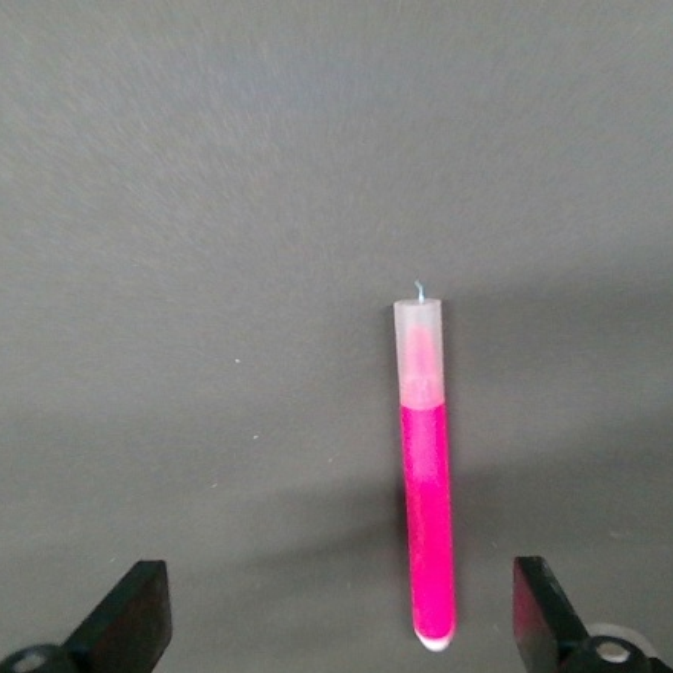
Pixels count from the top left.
Q: What two moves in the plane perpendicular to the gripper's axis would put the TCP in line with the pink marker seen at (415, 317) (centimeters)?
A: right by 2.2 / up by 7.8
Q: how much further forward from fingertips to the pink marker
Use centimeters.
A: 4.4
